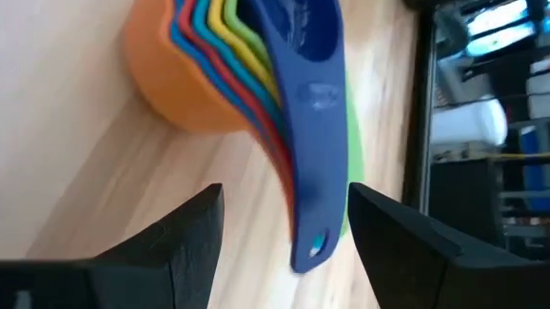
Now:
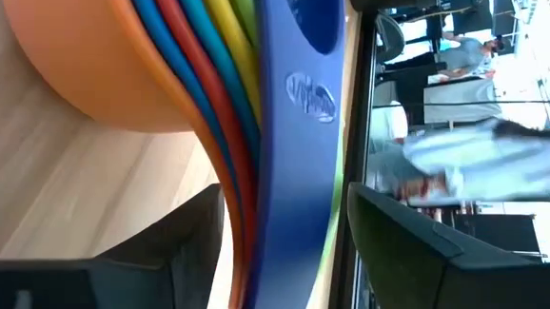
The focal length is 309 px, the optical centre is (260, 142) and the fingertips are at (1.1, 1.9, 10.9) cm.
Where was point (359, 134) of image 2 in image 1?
[419, 134]
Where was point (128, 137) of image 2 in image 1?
[206, 139]
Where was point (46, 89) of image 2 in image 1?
[154, 114]
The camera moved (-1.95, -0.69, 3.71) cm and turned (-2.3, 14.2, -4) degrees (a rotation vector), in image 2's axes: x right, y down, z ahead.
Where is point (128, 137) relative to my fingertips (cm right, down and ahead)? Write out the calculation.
Match in image 1: (206, 139)
Lens distortion: small, but the point shifts too little to triangulate reliably
Estimated depth ≈ 11.3 cm
Right of the camera = (x − centre x) × depth ÷ focal length = (128 − 260) × 11.3 ÷ 309 = -4.8 cm
Down from the camera = (y − centre y) × depth ÷ focal length = (137 − 142) × 11.3 ÷ 309 = -0.2 cm
From the fingertips = (right, down, depth) − fingertips = (-4.8, -0.2, 11.3) − (1.1, 1.9, 10.9) = (-5.9, -2.1, 0.4) cm
Between the fingers? no
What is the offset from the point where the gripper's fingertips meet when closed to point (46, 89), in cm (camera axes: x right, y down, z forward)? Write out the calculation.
Match in image 1: (154, 114)
Lens distortion: small, but the point shifts too little to triangulate reliably
Estimated depth ≈ 9.0 cm
Right of the camera = (x − centre x) × depth ÷ focal length = (46 − 260) × 9.0 ÷ 309 = -6.2 cm
Down from the camera = (y − centre y) × depth ÷ focal length = (89 − 142) × 9.0 ÷ 309 = -1.5 cm
From the fingertips = (right, down, depth) − fingertips = (-6.2, -1.5, 9.0) − (1.1, 1.9, 10.9) = (-7.3, -3.4, -1.9) cm
Between the fingers? no
